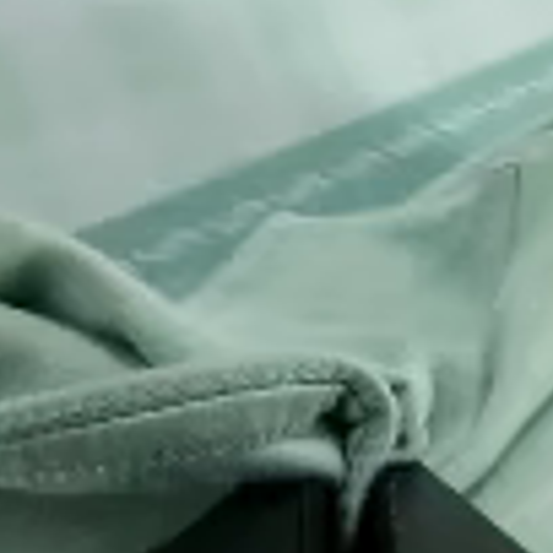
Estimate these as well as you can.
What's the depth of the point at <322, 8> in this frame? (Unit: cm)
59.6 centimeters
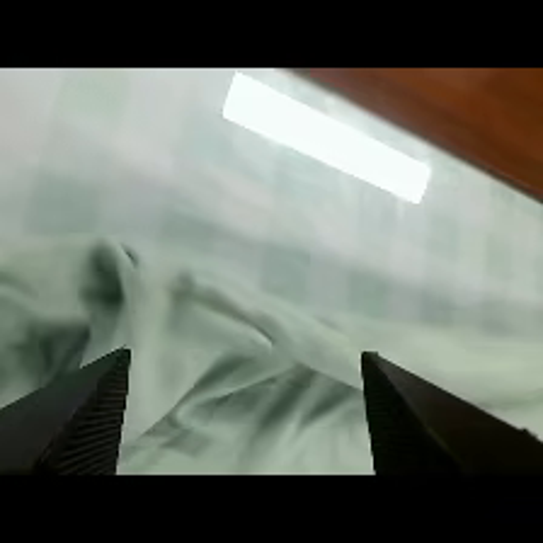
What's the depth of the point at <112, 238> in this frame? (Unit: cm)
35.0 centimeters
